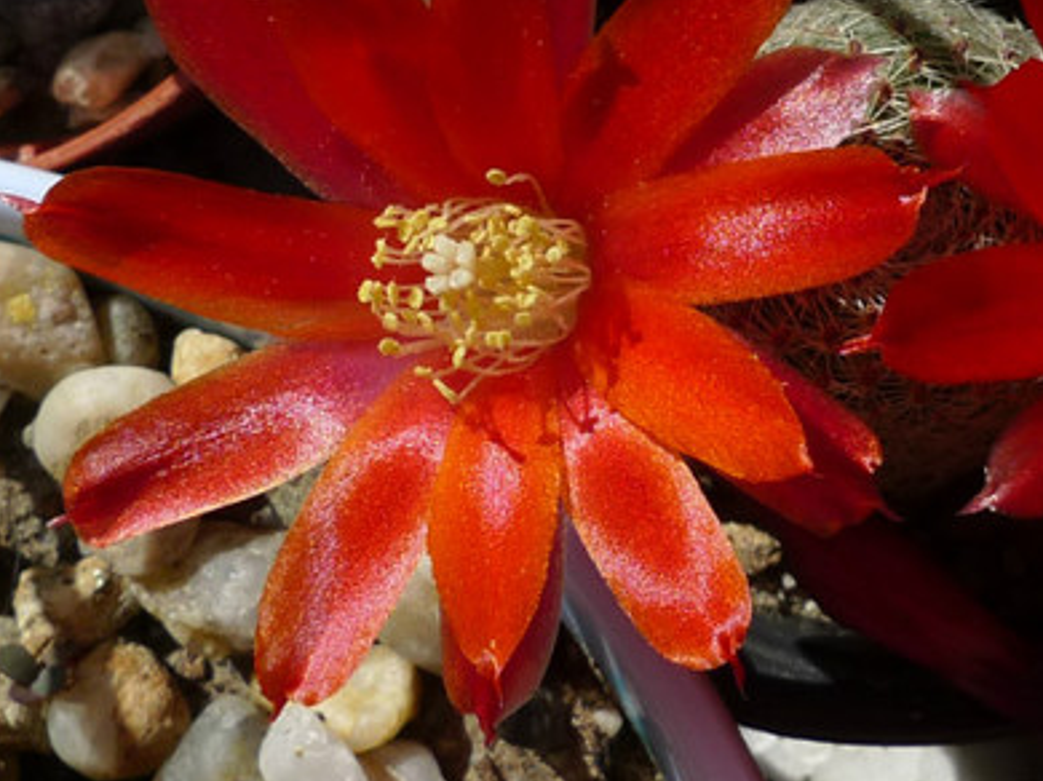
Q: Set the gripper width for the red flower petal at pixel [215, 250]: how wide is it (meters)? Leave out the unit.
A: 0.006
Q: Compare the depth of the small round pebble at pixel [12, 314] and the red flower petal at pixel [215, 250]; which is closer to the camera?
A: red flower petal
